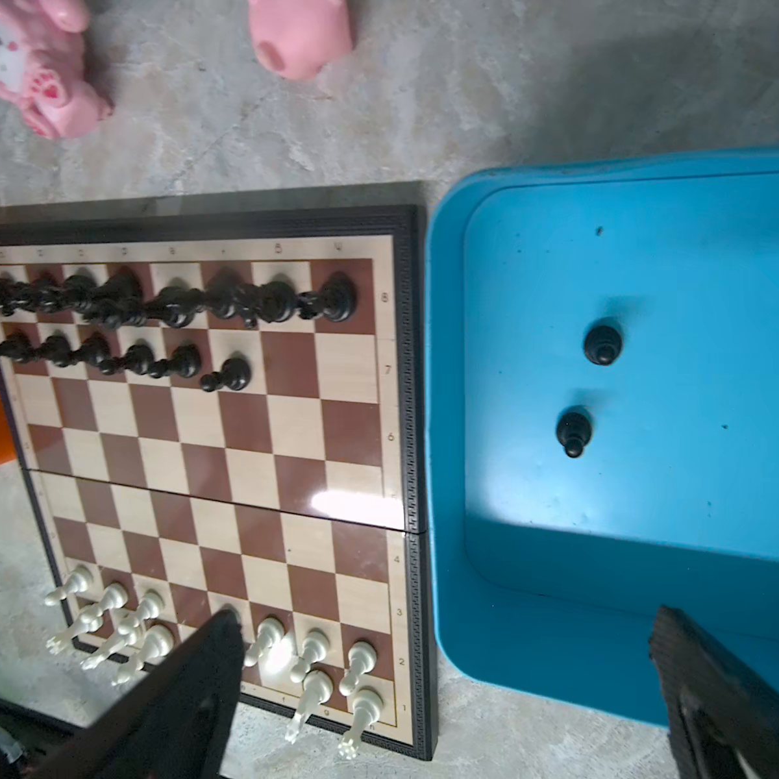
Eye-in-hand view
Query: Coming at the pink pig toy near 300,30 from the side opposite the gripper: is that from the left or right in the image?
Result: Left.
Query: If one sentence says the board near 243,501 is not left of centre and another says the board near 243,501 is not right of centre, which sentence is wrong, the first or the second?
Result: The first.
